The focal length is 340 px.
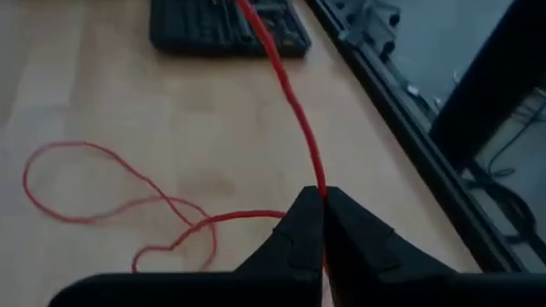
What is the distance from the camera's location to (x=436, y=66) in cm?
193.8

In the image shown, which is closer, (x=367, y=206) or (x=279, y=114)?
(x=367, y=206)

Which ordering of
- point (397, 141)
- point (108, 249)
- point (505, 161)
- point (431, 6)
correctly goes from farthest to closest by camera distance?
point (431, 6) > point (505, 161) > point (397, 141) > point (108, 249)

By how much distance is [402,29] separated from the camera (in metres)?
2.180

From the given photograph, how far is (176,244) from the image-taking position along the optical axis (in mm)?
244

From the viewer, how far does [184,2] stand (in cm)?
43.9

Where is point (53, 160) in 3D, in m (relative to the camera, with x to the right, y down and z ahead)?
(-0.172, 0.005, 0.276)

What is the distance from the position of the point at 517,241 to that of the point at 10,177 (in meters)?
1.476

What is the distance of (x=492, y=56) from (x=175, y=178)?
735 millimetres

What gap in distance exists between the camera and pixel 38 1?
0.419 metres

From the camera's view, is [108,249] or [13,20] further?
[13,20]

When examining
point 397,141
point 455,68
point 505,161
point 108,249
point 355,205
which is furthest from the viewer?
point 455,68

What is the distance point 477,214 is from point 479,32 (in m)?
2.583

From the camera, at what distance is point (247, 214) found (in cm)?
26.6

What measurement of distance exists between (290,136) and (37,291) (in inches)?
8.60

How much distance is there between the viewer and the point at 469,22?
7.860ft

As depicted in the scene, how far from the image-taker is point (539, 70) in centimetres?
65.5

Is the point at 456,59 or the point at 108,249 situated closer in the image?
the point at 108,249

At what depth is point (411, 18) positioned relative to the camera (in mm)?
2303

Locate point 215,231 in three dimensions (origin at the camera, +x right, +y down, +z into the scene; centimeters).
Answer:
(-4.2, 5.6, 25.4)

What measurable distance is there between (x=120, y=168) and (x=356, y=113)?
0.761ft

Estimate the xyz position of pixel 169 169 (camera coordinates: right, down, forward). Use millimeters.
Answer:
(-83, 13, 284)

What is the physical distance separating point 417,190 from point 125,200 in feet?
0.799
